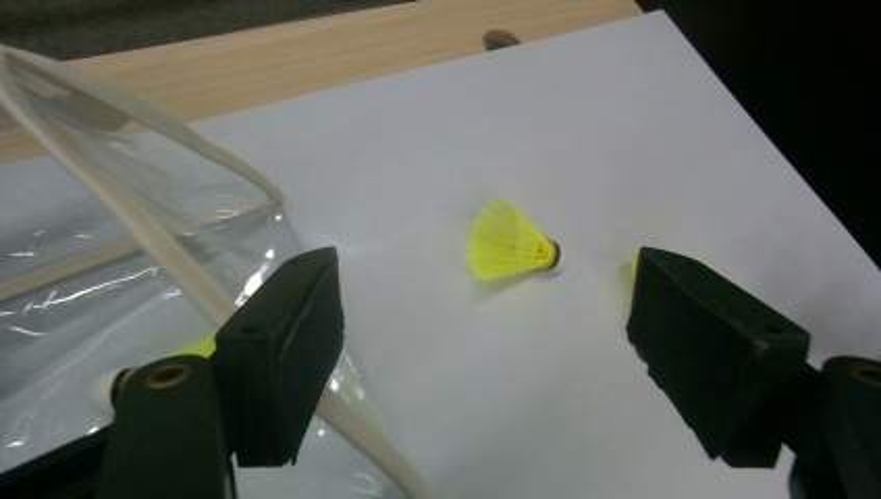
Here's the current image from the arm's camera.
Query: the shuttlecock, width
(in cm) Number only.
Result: 6.1
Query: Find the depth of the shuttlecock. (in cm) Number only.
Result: 33.6
